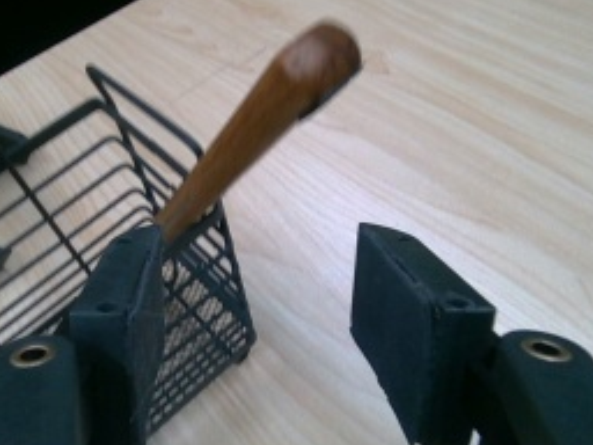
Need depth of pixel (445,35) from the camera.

15.6 inches.

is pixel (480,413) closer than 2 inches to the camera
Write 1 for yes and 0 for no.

0

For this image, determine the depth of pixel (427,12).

16.4 inches.

